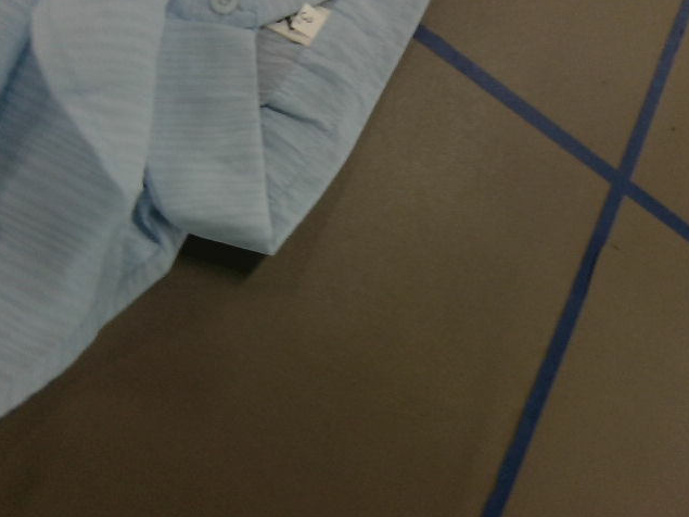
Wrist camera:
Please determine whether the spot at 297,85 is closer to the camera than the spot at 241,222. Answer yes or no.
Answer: No.
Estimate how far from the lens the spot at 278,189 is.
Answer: ~8.3 inches.
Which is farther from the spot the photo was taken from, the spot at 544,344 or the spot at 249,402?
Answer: The spot at 544,344.
